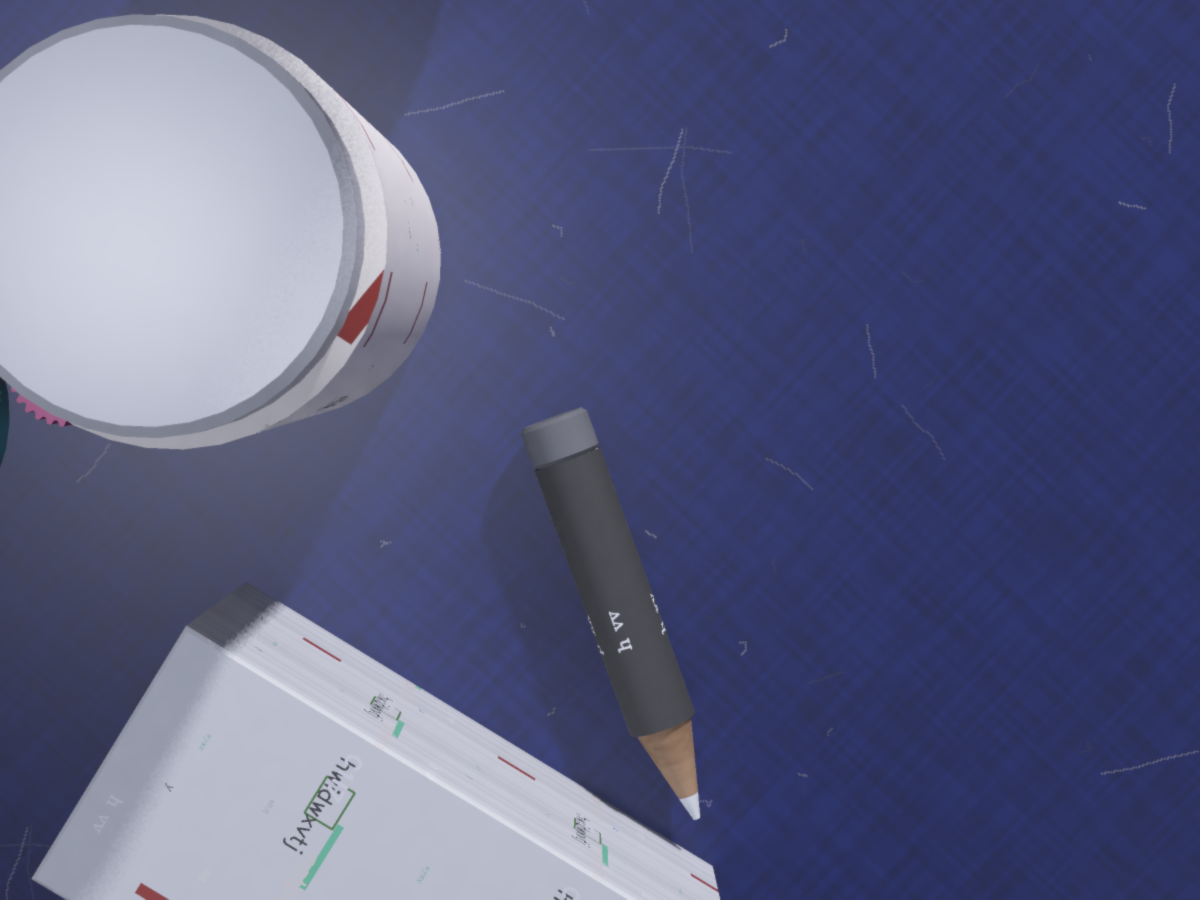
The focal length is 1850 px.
Operator: Quick one: depth of the marker @ (616, 594)? A rough figure will do. Reply in plain English.
Robot: Close to 17 inches.
Operator: From where this photo was taken, how far away is the jar @ (199, 235)? A rough figure will do. Reply in plain English.
Robot: Depth: 12 inches.
Operator: What is the depth value of point (732, 614)? A rough figure will do. Reply in plain English.
Robot: The camera is 18 inches from point (732, 614).
Operator: I want to know how far the marker @ (616, 594) is from the jar @ (199, 235). A rough figure will do. Reply in plain English.
Robot: It's about 6 inches.
Operator: What's nearer the camera in this picture, point (157, 656) or point (224, 846)? Reply in plain English.
Robot: Point (224, 846).
Operator: From this vantage point, how far off is point (98, 123)? A rough figure will do. Reply in plain English.
Robot: I'd say 12 inches.
Operator: Is the gap between the camera and point (161, 612) smaller than 9 inches? True or false?
Robot: false
